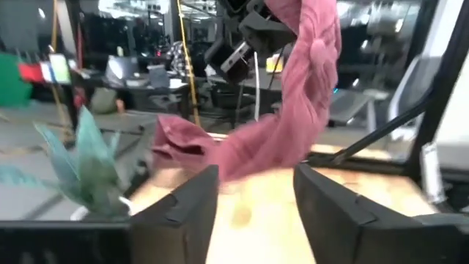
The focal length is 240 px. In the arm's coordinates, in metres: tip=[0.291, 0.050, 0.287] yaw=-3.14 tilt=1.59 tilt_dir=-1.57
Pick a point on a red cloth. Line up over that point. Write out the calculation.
Red cloth: pixel (269, 144)
Spot straight below the gripper: below the image
Error right in the image ≈ 0.018 m
Error up in the image ≈ 0.089 m
Image right, in the arm's axes = (cos(yaw), sin(yaw)) = (cos(-3.14), sin(-3.14)) = (-1.000, -0.002)
Image up, in the arm's axes = (-sin(yaw), cos(yaw)) = (0.002, -1.000)
Move = error right · image right + error up · image up = 0.018 · (-1.000, -0.002) + 0.089 · (0.002, -1.000) = (-0.018, -0.089) m
Goal = tip + move = (0.291, 0.050) + (-0.018, -0.089) = (0.273, -0.039) m
Length of the move = √((-0.018)² + (-0.089)²) = 0.091 m
Lined up to begin with (within 0.02 m)? 0.091 ≥ 0.02, so no
